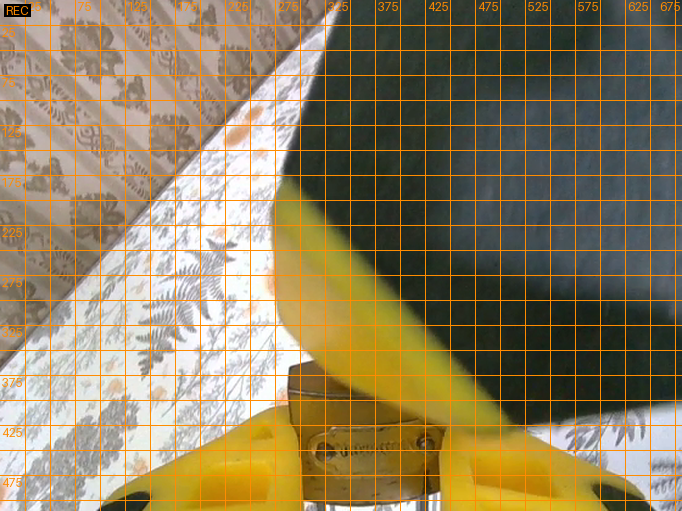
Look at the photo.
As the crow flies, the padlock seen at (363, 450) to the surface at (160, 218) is 55.9 centimetres.
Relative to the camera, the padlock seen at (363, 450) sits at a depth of 8.2 centimetres.
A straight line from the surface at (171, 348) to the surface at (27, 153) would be 28.9 centimetres long.
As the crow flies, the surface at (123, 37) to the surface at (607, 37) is 65.4 centimetres.
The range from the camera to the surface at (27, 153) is 53.9 centimetres.
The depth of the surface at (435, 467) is 8.0 centimetres.
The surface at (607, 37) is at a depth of 3.3 centimetres.
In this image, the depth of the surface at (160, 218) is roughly 58.8 centimetres.
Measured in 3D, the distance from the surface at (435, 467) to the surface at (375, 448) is 1.1 centimetres.
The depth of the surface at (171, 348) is 45.2 centimetres.
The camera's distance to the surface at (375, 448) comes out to 8.2 centimetres.
